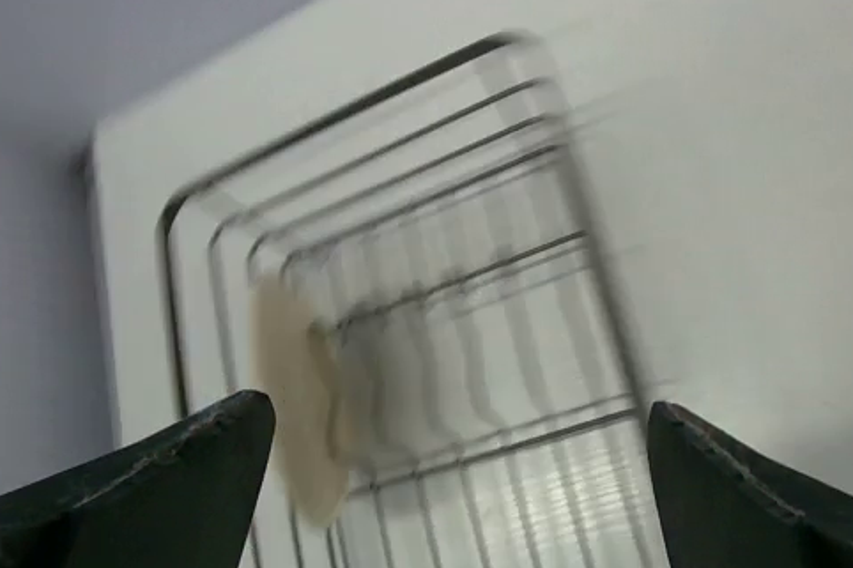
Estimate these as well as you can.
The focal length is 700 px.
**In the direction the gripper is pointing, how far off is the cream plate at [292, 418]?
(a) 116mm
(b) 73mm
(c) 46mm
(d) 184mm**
a

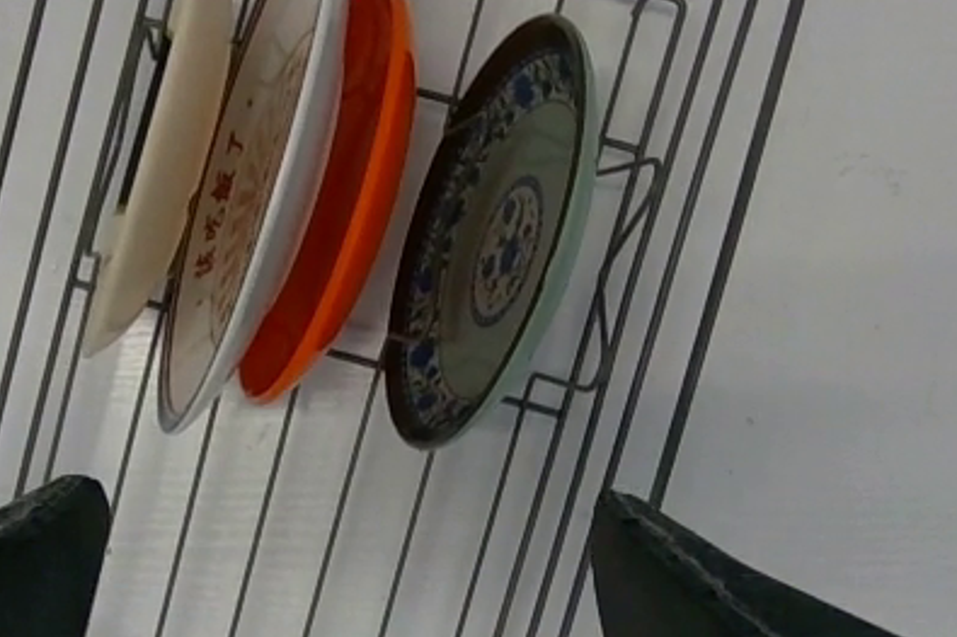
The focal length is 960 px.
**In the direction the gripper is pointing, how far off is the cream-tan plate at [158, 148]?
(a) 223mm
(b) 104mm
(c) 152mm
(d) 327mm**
c

